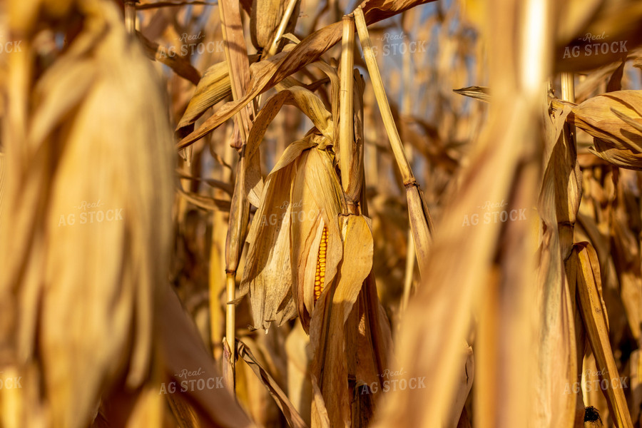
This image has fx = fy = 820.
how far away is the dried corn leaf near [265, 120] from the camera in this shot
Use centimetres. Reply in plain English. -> From the viewpoint of this photo, the dried corn leaf near [265, 120] is 85.9 cm away.
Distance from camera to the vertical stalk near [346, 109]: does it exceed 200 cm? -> Nope
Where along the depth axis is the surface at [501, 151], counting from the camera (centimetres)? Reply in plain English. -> Seen from the camera, the surface at [501, 151] lies at a depth of 48.9 cm.
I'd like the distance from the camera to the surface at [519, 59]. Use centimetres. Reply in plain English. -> The camera is separated from the surface at [519, 59] by 49.7 cm.
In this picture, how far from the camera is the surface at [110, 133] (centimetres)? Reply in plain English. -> The surface at [110, 133] is at a depth of 48.7 cm.
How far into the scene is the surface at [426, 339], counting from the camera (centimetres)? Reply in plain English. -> The distance between the lens and the surface at [426, 339] is 48.4 cm.
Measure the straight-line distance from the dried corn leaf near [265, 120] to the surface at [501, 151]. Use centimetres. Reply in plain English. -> distance from the dried corn leaf near [265, 120] to the surface at [501, 151] is roughly 40.9 cm
